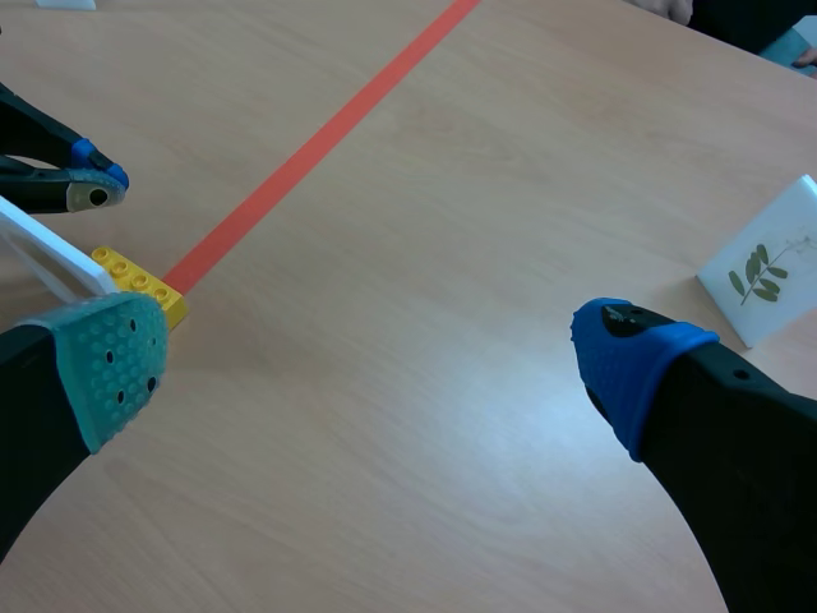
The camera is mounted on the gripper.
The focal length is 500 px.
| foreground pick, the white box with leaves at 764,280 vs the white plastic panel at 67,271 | white plastic panel |
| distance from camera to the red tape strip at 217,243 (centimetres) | 34.2 |
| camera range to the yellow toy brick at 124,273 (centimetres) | 29.8 |
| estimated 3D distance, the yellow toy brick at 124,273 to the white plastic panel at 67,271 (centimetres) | 5.1 |
